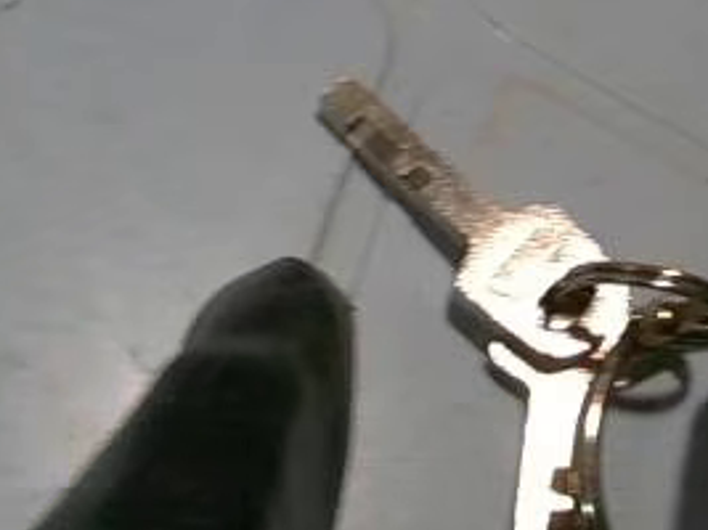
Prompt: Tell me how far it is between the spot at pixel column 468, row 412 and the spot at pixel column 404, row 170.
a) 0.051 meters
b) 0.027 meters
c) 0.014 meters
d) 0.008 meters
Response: b

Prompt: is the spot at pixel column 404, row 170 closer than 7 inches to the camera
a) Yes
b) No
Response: a

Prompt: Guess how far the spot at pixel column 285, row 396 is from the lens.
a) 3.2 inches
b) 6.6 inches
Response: a

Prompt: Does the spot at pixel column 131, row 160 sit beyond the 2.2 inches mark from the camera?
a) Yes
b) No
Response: a

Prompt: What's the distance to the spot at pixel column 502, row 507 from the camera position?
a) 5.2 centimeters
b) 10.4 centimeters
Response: b

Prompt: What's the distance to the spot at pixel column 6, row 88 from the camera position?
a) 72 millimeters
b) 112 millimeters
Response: b

